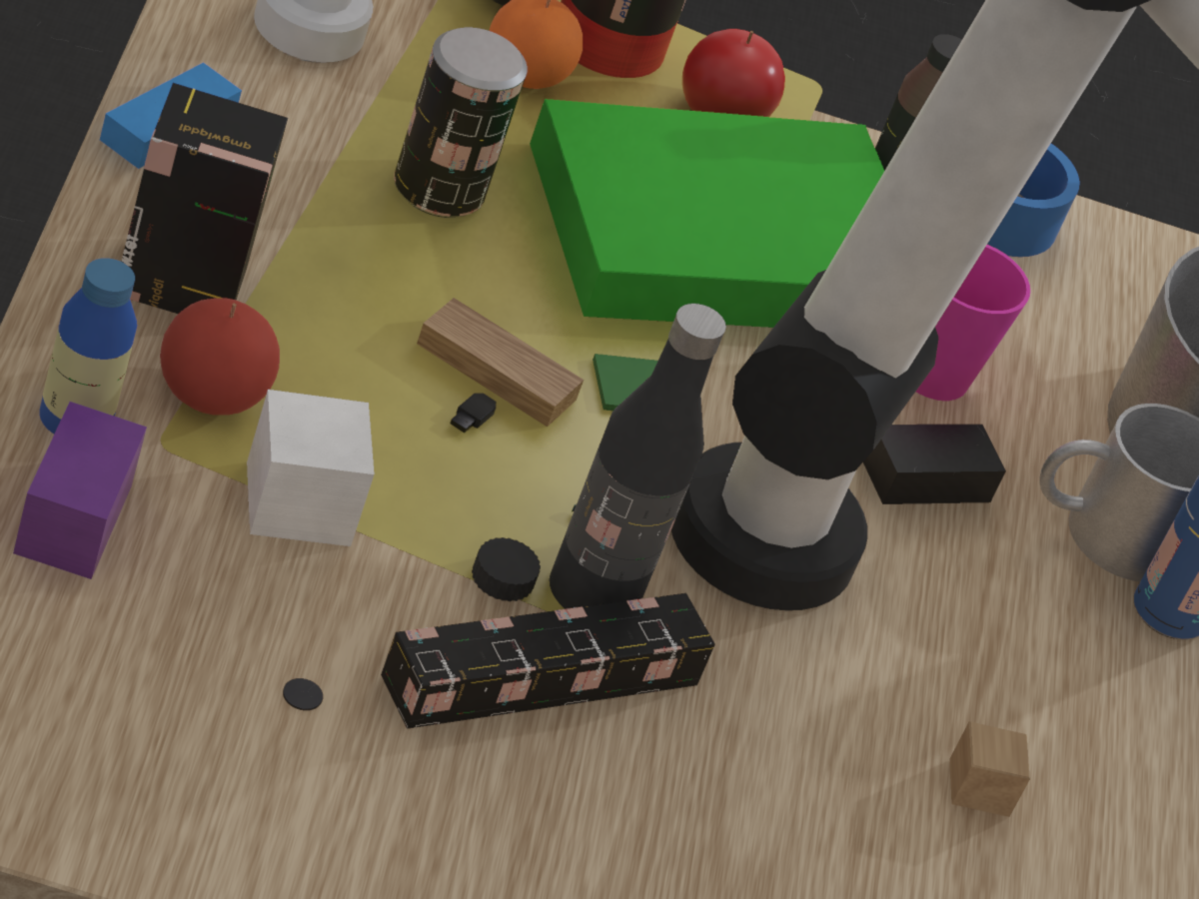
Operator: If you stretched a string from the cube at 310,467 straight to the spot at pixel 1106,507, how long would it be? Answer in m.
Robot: about 0.56 m
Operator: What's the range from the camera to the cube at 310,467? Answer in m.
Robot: about 2.10 m
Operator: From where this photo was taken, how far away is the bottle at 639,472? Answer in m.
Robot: about 2.08 m
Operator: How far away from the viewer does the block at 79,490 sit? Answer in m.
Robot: about 2.05 m
